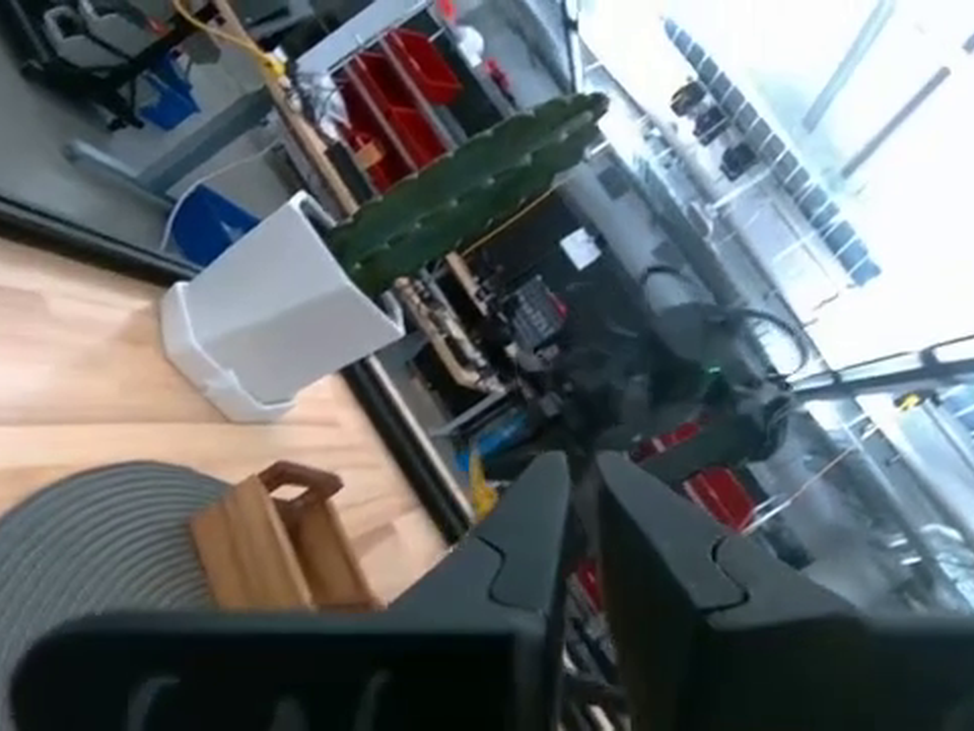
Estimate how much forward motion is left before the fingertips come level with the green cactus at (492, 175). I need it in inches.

Around 15.9 inches.

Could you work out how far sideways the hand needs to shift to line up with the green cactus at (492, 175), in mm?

Left 34 millimetres.

